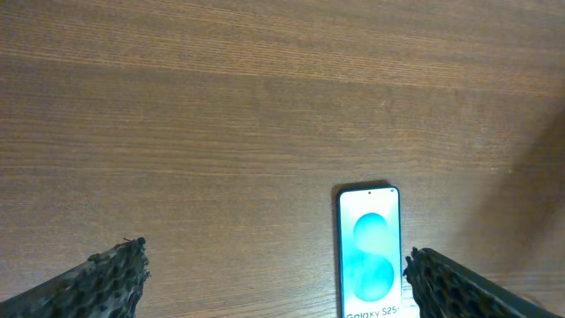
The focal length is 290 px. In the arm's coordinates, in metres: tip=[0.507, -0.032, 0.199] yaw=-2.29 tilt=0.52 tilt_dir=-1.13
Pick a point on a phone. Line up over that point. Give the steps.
Phone: pixel (367, 206)
Going straight down, the gripper lands at: (237, 195)
Gap right in the picture ≈ 0.144 m
Gap up in the picture ≈ -0.014 m
Picture right, in the arm's axes = (cos(yaw), sin(yaw)) = (cos(-2.29), sin(-2.29)) = (-0.659, -0.752)
Picture up, in the arm's axes = (-sin(yaw), cos(yaw)) = (0.752, -0.659)
Move = gap right × picture right + gap up × picture up = 0.144 × (-0.659, -0.752) + (-0.014) × (0.752, -0.659) = (-0.105, -0.099) m
New position = tip + move = (0.507, -0.032) + (-0.105, -0.099) = (0.402, -0.131) m
Distance to move = √((-0.105)² + (-0.099)²) = 0.144 m
Lined up before moving (within 0.02 m)? 0.144 ≥ 0.02, so no
